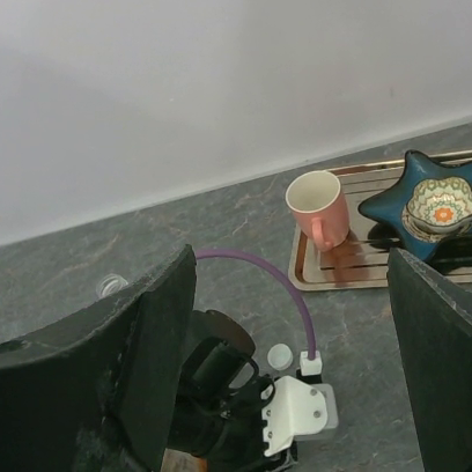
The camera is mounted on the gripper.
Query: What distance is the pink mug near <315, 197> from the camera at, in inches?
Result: Roughly 27.2 in
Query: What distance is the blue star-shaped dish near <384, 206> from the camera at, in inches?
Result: Roughly 27.1 in
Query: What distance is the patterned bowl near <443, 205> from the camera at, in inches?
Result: Roughly 26.0 in
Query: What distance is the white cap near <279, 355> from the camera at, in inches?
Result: Roughly 23.7 in
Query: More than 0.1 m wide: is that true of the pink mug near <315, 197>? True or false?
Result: False
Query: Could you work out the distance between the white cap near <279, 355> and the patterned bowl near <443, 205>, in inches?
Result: Roughly 12.4 in
